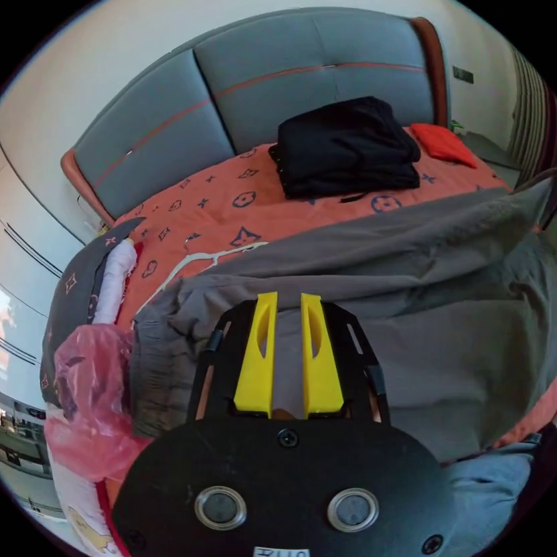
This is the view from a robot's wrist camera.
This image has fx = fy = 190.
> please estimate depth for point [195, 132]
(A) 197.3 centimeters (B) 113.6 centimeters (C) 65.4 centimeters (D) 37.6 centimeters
(C) 65.4 centimeters
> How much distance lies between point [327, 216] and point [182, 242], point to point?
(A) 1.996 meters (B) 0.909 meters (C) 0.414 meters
(C) 0.414 meters
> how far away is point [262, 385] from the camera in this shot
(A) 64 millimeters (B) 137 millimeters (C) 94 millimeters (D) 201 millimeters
(A) 64 millimeters
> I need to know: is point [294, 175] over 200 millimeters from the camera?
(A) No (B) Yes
(B) Yes
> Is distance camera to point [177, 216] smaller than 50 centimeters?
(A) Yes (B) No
(B) No
